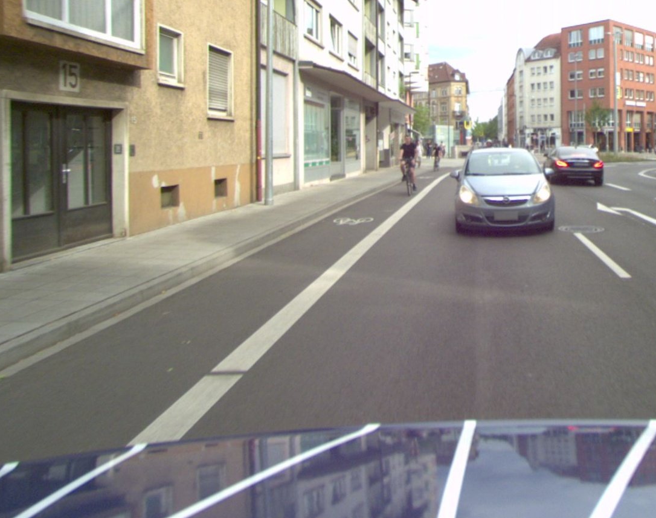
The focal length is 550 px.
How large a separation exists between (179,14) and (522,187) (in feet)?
22.7

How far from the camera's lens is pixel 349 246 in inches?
369

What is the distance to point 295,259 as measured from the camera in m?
8.66

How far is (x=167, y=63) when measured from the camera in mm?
10256

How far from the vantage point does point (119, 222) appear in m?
9.23

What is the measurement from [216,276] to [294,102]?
979cm

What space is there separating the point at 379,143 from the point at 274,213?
17718 mm

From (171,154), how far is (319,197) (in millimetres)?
6271

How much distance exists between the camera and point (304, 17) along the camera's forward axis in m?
17.5

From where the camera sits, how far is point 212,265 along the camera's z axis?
8.14 metres

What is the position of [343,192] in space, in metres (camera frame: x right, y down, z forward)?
(0.59, -2.11, 17.73)

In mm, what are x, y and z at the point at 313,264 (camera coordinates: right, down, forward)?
(-122, 41, 8235)

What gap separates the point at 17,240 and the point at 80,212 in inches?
67.7

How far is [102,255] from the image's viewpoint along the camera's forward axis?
8911 mm

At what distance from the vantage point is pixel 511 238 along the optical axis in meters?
9.47

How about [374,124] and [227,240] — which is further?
[374,124]

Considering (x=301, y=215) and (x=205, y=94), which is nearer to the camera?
(x=205, y=94)

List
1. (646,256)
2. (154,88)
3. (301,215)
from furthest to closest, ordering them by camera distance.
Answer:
(301,215)
(154,88)
(646,256)

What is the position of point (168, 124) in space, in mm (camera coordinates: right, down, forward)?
(-2618, -2370, 10237)

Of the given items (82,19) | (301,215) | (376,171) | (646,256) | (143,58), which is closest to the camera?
(646,256)

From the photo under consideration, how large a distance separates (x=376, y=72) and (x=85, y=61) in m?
23.0

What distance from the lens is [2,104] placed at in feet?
23.2

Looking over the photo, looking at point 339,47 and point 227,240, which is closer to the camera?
point 227,240
